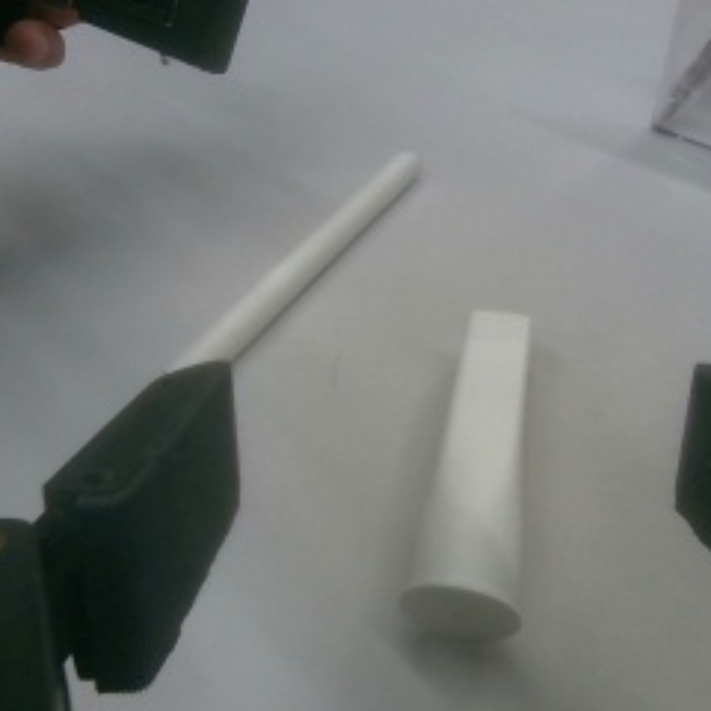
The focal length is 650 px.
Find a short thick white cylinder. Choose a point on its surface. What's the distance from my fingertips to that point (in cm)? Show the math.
Where the fingertips would meet: pixel (449, 393), depth: about 11.2 cm
Short thick white cylinder: pixel (457, 599), depth: about 13.4 cm
Ahead = object depth - fingertip depth = 13.4 - 11.2 = 2.2 cm
Right of the fingertips: about 0.3 cm
Down from the fingertips: about 4.4 cm
Total distance = sqrt(ahead^2 + right^2 + down^2) = sqrt(2.2^2 + 0.3^2 + 4.4^2) = 4.9 cm
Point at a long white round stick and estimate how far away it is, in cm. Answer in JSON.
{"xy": [250, 318], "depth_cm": 21.0}
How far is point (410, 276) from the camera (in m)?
0.233
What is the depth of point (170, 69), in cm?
35.3
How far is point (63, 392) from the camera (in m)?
0.205
